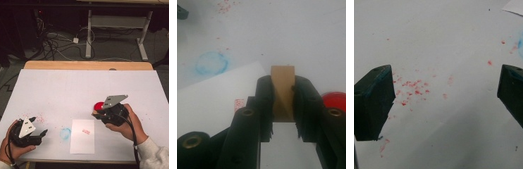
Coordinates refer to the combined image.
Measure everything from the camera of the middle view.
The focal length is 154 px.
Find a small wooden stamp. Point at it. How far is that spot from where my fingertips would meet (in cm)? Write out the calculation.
Where the fingertips would meet: pixel (281, 93), depth: about 11.2 cm
Small wooden stamp: pixel (282, 91), depth: about 9.6 cm
Forward = object depth - fingertip depth = 9.6 - 11.2 = -1.6 cm
Right of the fingertips: about 0.0 cm
Down from the fingertips: about -0.2 cm
Total distance = sqrt(forward^2 + right^2 + down^2) = sqrt((-1.6)^2 + 0.0^2 + (-0.2)^2) = 1.6 cm
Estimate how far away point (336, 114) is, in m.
0.07
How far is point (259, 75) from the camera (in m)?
0.23
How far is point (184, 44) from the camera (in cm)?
24.9
